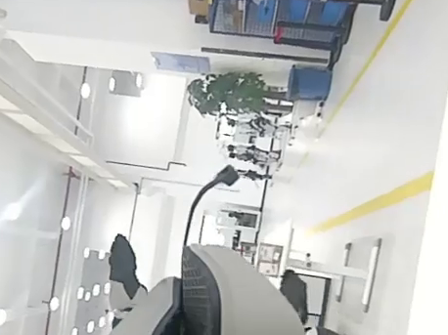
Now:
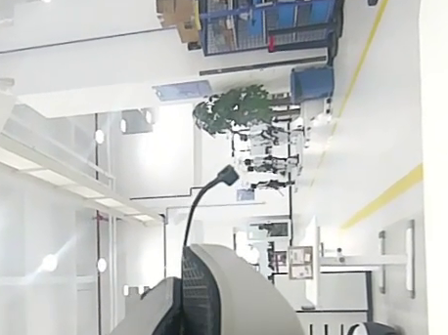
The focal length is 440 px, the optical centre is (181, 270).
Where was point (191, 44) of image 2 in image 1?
[198, 17]
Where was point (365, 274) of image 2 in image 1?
[325, 281]
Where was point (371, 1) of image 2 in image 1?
[382, 16]
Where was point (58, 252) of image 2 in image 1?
[21, 201]
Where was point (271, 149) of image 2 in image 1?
[255, 140]
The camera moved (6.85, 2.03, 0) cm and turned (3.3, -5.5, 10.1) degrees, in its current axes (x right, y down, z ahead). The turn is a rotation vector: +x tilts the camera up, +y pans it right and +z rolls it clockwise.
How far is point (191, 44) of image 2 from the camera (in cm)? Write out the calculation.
In image 1: (198, 17)
Lens distortion: small
Without the rotation = (198, 17) rotated by (-3.3, 5.5, -10.1) degrees = (198, 46)
Shift in x = 198 - 191 = 7 px, too small to triangulate
Depth by eye ~ 487.4 cm
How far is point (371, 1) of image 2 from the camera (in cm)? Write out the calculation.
In image 1: (382, 16)
Lens distortion: small
Without the rotation = (382, 16) rotated by (-3.3, 5.5, -10.1) degrees = (380, 4)
Shift in x = 380 - 371 = 9 px, too small to triangulate
Depth by eye ~ 359.4 cm
